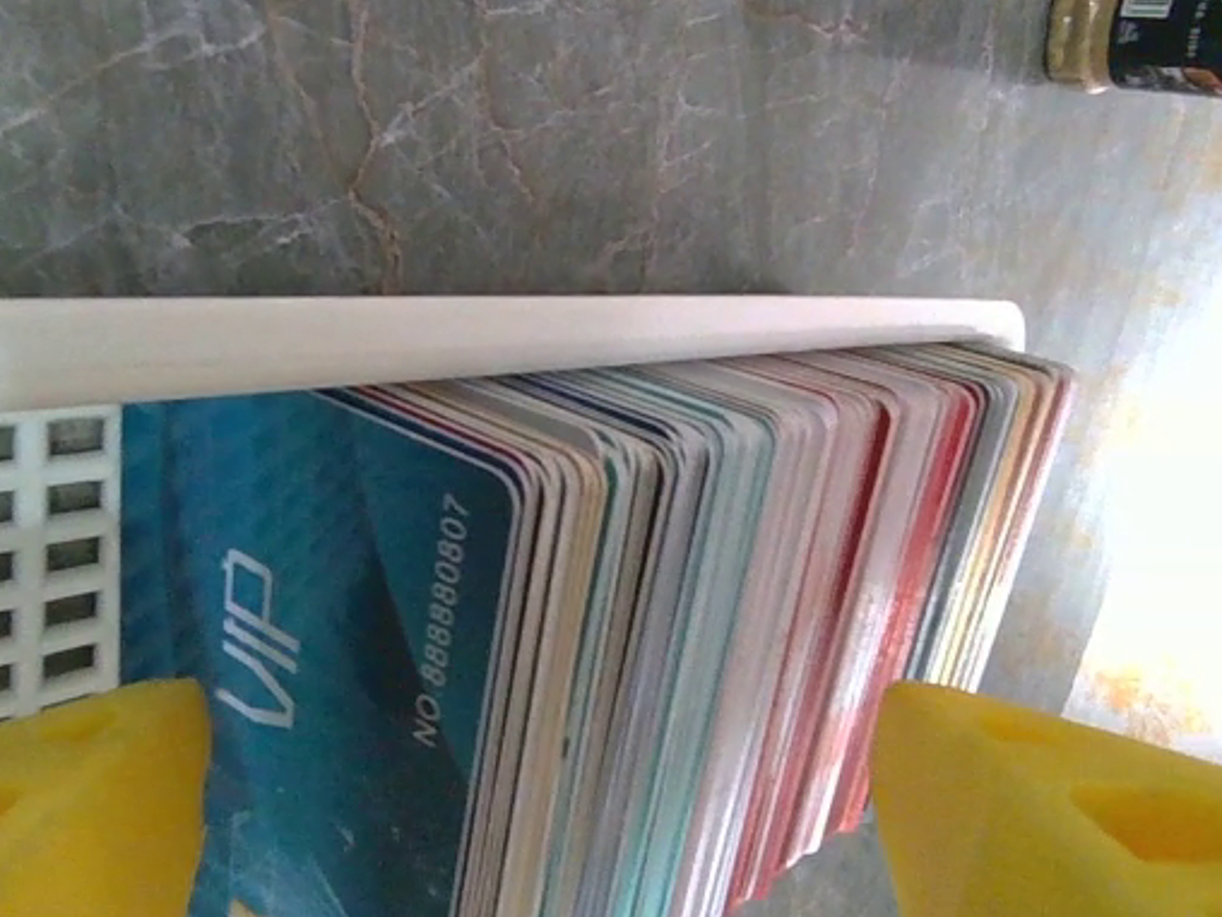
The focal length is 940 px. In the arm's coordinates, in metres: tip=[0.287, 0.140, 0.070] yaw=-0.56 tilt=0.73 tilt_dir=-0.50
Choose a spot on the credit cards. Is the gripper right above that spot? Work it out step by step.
Credit cards: at (725, 624)
Spot straight below the gripper: (545, 726)
Offset right in the image ≈ 0.027 m
Offset up in the image ≈ -0.002 m
Image right, in the arm's axes = (cos(yaw), sin(yaw)) = (cos(-0.56), sin(-0.56)) = (0.847, -0.531)
Image up, in the arm's axes = (-sin(yaw), cos(yaw)) = (0.531, 0.847)
Move = offset right · image right + offset up · image up = 0.027 · (0.847, -0.531) + (-0.002) · (0.531, 0.847) = (0.022, -0.016) m
Goal = tip + move = (0.287, 0.140) + (0.022, -0.016) = (0.309, 0.124) m
Length of the move = √(0.022² + (-0.016)²) = 0.027 m
Lined up (within 0.02 m)? 0.027 ≥ 0.02, so no
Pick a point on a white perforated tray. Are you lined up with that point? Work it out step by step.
White perforated tray: at (366, 335)
Spot straight below the gripper: (545, 726)
Offset right in the image ≈ -0.008 m
Offset up in the image ≈ 0.040 m
Image right, in the arm's axes = (cos(yaw), sin(yaw)) = (cos(-0.56), sin(-0.56)) = (0.847, -0.531)
Image up, in the arm's axes = (-sin(yaw), cos(yaw)) = (0.531, 0.847)
Move = offset right · image right + offset up · image up = -0.008 · (0.847, -0.531) + 0.040 · (0.531, 0.847) = (0.014, 0.038) m
Goal = tip + move = (0.287, 0.140) + (0.014, 0.038) = (0.301, 0.178) m
Length of the move = √(0.014² + 0.038²) = 0.040 m
Lined up (within 0.02 m)? 0.040 ≥ 0.02, so no
